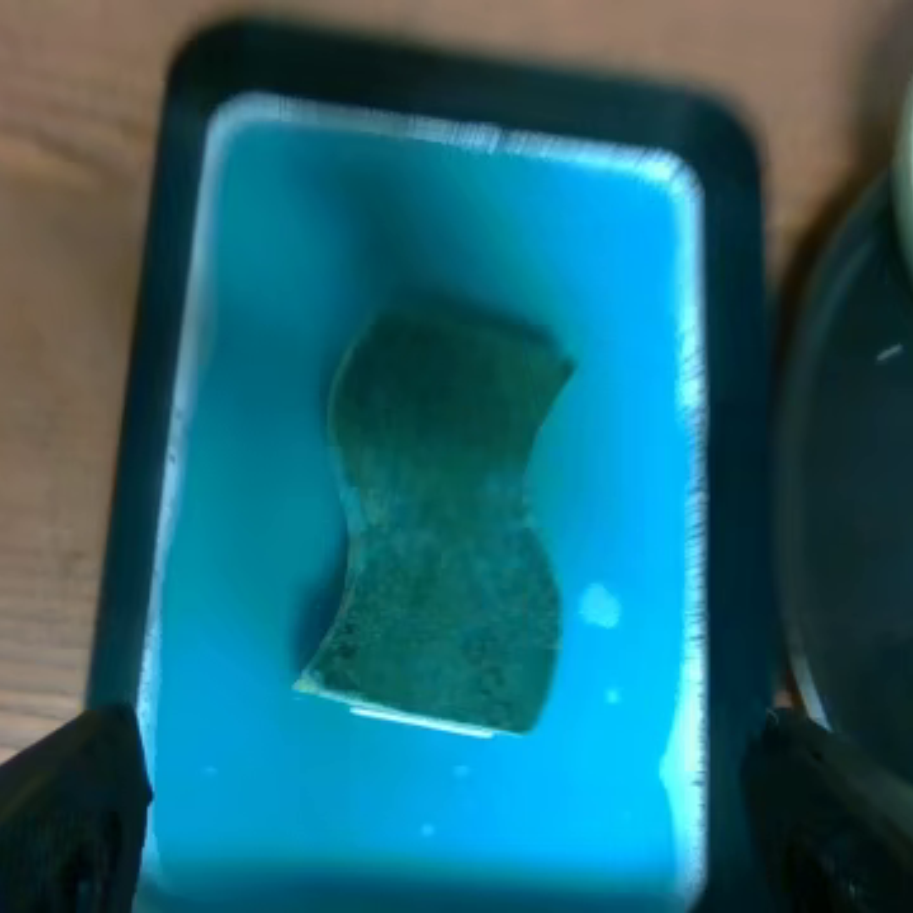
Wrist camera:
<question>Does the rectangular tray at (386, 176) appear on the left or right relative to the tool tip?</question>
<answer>left</answer>
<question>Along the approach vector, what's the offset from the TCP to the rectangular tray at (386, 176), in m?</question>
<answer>0.223</answer>
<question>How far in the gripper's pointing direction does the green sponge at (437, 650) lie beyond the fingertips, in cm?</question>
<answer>11.2</answer>
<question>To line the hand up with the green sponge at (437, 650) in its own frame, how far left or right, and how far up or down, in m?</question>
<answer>left 0.003, down 0.077</answer>
